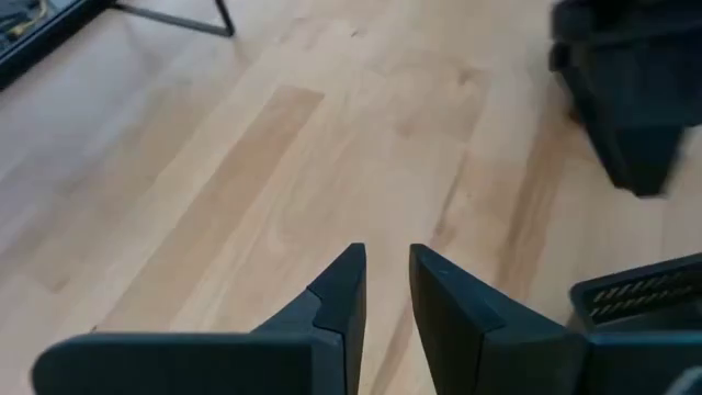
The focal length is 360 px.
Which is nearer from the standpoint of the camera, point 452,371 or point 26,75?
point 452,371

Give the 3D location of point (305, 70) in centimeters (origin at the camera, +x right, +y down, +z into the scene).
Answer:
(-5.0, -13.4, 36.6)

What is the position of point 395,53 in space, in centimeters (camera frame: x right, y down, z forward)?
(4.3, -15.3, 36.8)

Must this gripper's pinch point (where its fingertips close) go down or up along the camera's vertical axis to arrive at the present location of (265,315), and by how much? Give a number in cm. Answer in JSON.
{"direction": "down", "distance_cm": 5.8}

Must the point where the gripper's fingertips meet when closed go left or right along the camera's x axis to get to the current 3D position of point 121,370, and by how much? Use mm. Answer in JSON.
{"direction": "left", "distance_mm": 34}

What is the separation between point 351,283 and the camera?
0.078m

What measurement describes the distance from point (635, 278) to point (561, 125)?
0.520ft

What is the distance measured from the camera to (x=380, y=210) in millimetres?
273

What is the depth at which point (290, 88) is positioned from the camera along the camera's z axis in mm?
355

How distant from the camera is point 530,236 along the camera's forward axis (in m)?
0.250

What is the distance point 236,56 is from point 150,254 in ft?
0.765

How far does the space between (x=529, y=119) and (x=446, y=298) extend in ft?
0.932

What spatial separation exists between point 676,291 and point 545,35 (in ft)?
0.887

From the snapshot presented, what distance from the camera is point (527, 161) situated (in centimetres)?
28.3

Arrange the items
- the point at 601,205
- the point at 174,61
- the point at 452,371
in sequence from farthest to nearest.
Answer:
the point at 174,61
the point at 601,205
the point at 452,371

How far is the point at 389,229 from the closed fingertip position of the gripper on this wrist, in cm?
15.5

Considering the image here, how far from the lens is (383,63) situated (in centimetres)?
36.1

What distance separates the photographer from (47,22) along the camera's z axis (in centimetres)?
42.3

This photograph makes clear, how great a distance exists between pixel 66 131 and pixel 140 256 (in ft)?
0.611

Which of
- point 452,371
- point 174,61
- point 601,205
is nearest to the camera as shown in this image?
point 452,371

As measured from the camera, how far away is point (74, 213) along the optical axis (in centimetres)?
30.0

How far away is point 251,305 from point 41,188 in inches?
9.44

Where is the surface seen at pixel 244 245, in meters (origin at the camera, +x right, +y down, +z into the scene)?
(-0.083, 0.034, 0.269)

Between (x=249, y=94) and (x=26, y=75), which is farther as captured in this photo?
(x=26, y=75)

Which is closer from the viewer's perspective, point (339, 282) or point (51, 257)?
point (339, 282)

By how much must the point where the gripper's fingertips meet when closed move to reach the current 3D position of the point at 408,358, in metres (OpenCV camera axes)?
(0.024, 0.078, 0.108)

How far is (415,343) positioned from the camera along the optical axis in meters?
0.221
